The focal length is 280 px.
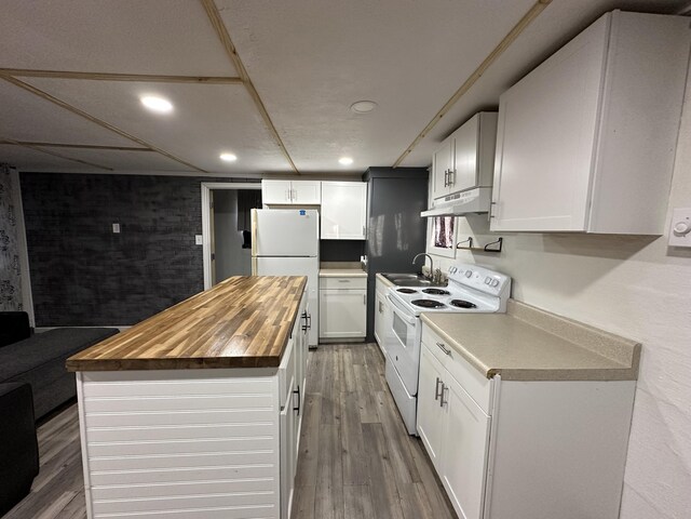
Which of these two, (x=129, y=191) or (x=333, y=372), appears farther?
(x=129, y=191)

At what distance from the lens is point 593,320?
1.25 m

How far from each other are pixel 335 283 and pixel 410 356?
1683 mm

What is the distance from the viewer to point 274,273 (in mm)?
3273

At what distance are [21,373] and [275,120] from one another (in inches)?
93.0

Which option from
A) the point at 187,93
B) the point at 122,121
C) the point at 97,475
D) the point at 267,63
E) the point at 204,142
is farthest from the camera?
the point at 204,142

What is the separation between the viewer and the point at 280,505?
3.38ft

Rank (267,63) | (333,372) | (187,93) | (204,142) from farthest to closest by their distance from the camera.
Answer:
(333,372), (204,142), (187,93), (267,63)

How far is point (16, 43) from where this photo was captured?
1.11 m

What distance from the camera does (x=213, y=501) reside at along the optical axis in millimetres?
1007

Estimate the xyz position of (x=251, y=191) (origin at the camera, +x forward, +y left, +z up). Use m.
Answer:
(4.96, 1.67, 1.19)

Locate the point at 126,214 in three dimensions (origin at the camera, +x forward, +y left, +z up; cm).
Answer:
(372, 290, 59)

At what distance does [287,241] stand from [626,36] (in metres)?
2.88

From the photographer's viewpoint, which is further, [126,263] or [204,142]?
[126,263]

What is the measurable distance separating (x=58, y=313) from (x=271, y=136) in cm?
395

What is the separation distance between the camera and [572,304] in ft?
4.47

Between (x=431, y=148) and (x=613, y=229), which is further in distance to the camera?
(x=431, y=148)

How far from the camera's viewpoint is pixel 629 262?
3.60 ft

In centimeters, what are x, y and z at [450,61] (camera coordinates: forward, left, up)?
(120, -45, 85)

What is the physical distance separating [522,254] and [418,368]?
97cm

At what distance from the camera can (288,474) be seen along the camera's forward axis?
1.24 m

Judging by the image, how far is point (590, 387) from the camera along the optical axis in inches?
42.1

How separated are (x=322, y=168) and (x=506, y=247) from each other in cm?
221
